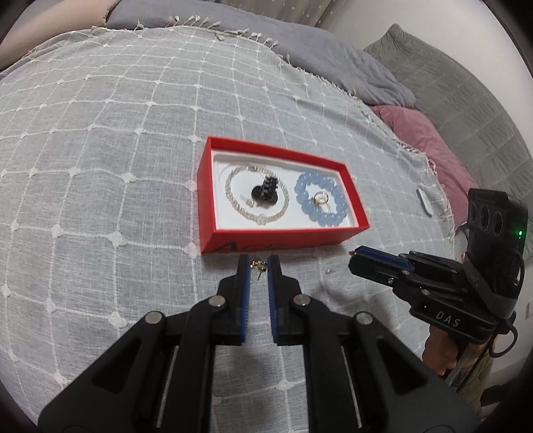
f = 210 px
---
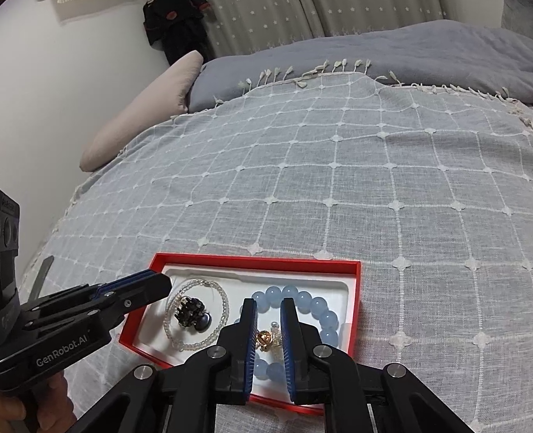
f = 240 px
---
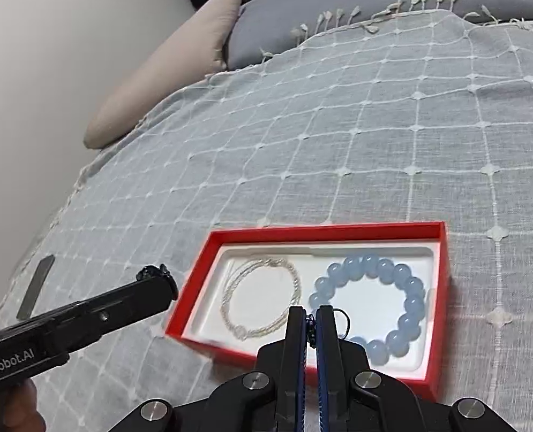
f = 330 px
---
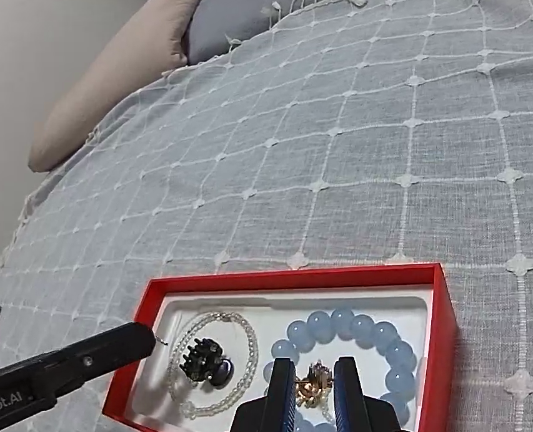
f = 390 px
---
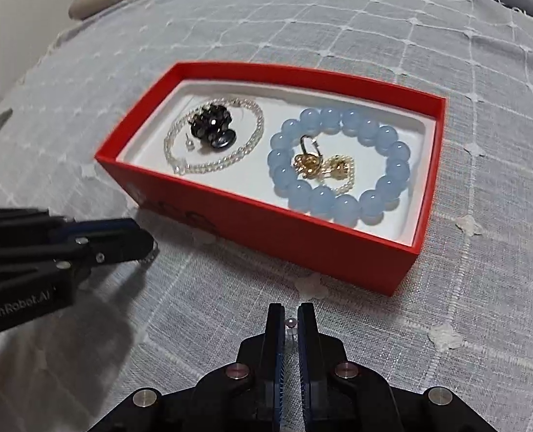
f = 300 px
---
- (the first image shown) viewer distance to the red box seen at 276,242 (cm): 18.3
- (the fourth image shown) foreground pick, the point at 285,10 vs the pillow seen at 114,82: point at 285,10
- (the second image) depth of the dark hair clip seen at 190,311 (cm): 16.2
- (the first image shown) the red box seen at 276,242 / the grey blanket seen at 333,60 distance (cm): 107.4
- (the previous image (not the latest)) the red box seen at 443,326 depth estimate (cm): 13.7
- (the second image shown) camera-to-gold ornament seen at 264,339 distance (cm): 14.2
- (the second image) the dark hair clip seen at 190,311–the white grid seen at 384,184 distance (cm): 24.0
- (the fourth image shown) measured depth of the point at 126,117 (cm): 79.1
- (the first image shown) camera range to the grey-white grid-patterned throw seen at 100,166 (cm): 17.0
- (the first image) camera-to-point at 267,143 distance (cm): 29.4
